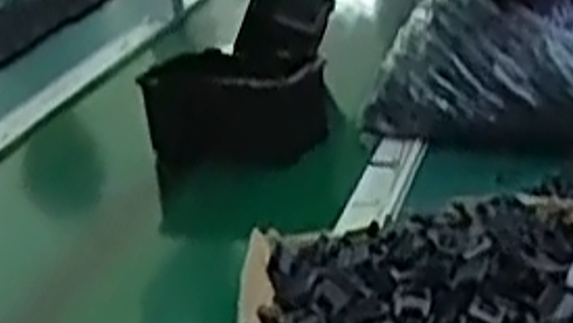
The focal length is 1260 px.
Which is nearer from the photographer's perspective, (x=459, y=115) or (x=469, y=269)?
(x=469, y=269)

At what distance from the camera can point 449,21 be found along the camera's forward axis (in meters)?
1.079

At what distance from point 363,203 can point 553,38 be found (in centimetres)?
19.8

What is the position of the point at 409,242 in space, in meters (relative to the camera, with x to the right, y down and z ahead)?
(0.075, 0.050, 0.769)

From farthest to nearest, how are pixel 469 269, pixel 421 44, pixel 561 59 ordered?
pixel 421 44, pixel 561 59, pixel 469 269

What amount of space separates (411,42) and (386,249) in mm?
380

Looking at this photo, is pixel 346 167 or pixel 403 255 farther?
pixel 346 167

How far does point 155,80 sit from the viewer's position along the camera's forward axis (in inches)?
46.57

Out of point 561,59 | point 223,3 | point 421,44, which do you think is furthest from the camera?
point 223,3

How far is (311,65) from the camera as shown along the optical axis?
3.882ft

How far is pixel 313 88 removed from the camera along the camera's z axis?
1183 millimetres

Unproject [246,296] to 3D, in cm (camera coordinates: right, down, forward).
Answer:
(-2.3, 7.8, 72.5)

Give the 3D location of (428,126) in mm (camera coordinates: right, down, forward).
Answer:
(124, -31, 1105)

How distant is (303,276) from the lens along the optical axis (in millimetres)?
781

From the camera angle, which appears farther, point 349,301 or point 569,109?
point 569,109

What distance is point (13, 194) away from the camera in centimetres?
223.3

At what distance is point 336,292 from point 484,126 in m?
0.381

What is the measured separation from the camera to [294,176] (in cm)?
114.2

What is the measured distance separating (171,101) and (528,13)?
0.328m

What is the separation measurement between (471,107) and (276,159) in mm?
182

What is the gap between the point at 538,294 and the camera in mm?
667

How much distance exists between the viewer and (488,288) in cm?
67.8

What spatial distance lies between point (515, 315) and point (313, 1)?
70.0 cm
